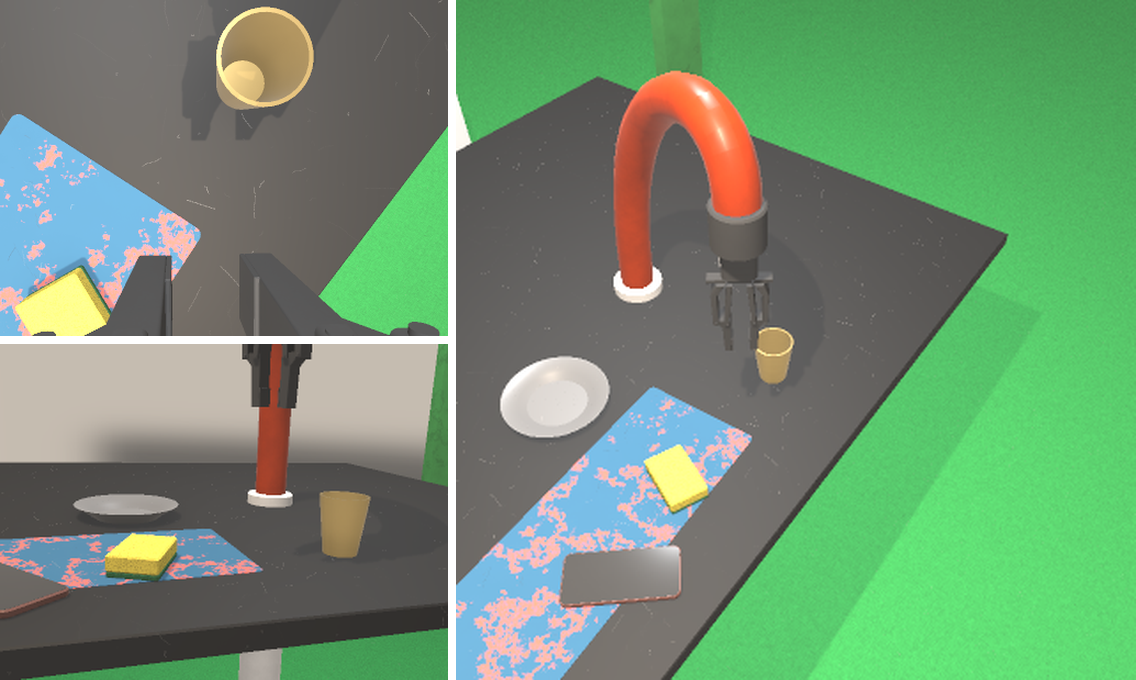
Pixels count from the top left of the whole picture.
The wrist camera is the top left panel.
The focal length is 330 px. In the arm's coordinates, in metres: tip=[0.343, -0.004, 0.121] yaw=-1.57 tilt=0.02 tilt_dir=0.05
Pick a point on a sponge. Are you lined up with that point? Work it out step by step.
Sponge: pixel (65, 306)
Going straight down, the gripper lands at: (186, 207)
Offset right in the image ≈ -0.105 m
Offset up in the image ≈ -0.079 m
Image right, in the arm's axes = (cos(yaw), sin(yaw)) = (cos(-1.57), sin(-1.57)) = (0.001, -1.000)
Image up, in the arm's axes = (-sin(yaw), cos(yaw)) = (1.000, 0.001)
Move = offset right × image right + offset up × image up = -0.105 × (0.001, -1.000) + (-0.079) × (1.000, 0.001) = (-0.079, 0.105) m
Target = tip + move = (0.343, -0.004) + (-0.079, 0.105) = (0.264, 0.101) m
Length of the move = √((-0.079)² + 0.105²) = 0.131 m
Lined up (within 0.02 m)? 0.131 ≥ 0.02, so no
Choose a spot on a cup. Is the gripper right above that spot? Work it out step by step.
Cup: pixel (262, 60)
Going straight down, the gripper lands at: (186, 207)
Offset right in the image ≈ 0.066 m
Offset up in the image ≈ 0.127 m
Image right, in the arm's axes = (cos(yaw), sin(yaw)) = (cos(-1.57), sin(-1.57)) = (0.001, -1.000)
Image up, in the arm's axes = (-sin(yaw), cos(yaw)) = (1.000, 0.001)
Move = offset right × image right + offset up × image up = 0.066 × (0.001, -1.000) + 0.127 × (1.000, 0.001) = (0.127, -0.066) m
Target = tip + move = (0.343, -0.004) + (0.127, -0.066) = (0.470, -0.070) m
Length of the move = √(0.127² + (-0.066)²) = 0.143 m
Lined up (within 0.02 m)? 0.143 ≥ 0.02, so no
